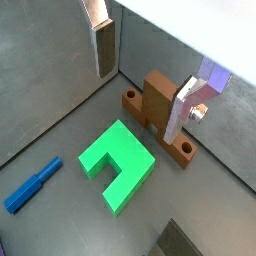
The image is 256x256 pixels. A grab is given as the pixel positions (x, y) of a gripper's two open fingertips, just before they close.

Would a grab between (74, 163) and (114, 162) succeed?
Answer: No

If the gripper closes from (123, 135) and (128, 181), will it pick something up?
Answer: No

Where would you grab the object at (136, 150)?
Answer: [[90, 143], [111, 175]]

